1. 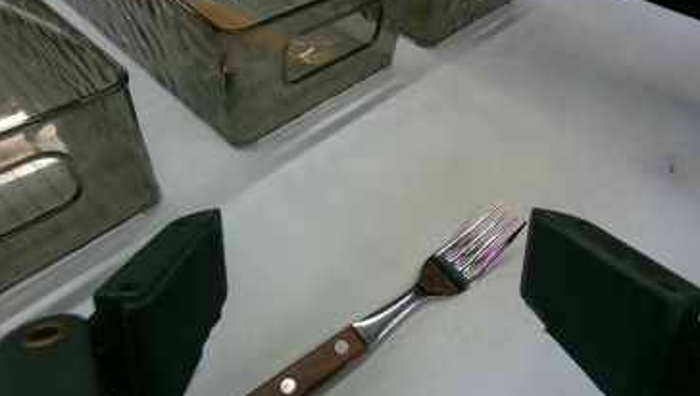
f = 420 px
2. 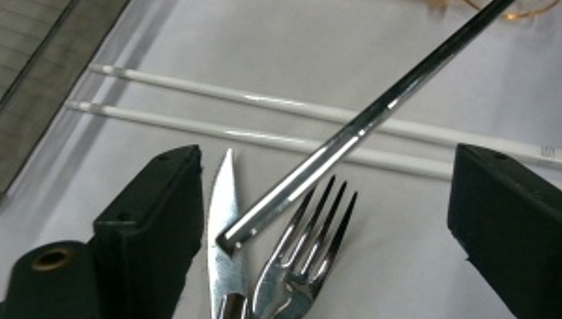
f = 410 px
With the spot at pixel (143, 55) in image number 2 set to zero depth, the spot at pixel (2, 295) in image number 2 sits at -0.03 meters.
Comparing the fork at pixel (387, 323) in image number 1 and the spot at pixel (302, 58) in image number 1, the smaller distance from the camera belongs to the fork at pixel (387, 323) in image number 1.
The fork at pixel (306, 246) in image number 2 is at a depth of 0.17 meters.
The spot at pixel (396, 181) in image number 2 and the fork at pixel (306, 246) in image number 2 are 0.05 meters apart.
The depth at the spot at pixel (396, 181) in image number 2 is 0.17 meters.
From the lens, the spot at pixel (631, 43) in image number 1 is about 0.40 meters away.
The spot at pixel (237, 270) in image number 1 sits 0.20 meters from the camera.
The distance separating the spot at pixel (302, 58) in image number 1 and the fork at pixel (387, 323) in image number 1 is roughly 0.20 meters.
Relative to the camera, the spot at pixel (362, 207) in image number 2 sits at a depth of 0.17 meters.
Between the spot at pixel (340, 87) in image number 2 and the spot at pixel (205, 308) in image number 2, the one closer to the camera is the spot at pixel (205, 308) in image number 2.
